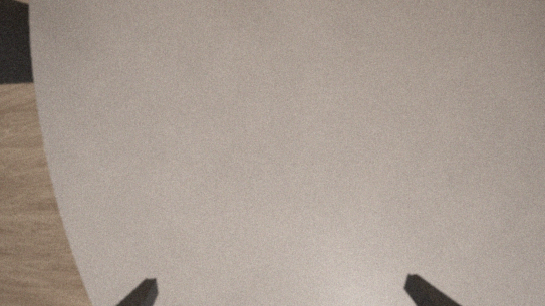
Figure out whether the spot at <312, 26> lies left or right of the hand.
Hmm, right.
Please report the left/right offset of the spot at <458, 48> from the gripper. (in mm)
It comes to 142 millimetres right.
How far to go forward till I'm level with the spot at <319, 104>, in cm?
Roughly 9.8 centimetres ahead of the tips.
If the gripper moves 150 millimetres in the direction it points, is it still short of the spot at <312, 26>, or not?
No
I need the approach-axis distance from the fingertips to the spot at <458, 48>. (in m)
0.095 metres more.
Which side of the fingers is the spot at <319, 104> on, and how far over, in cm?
My estimate is 3.0 centimetres right.
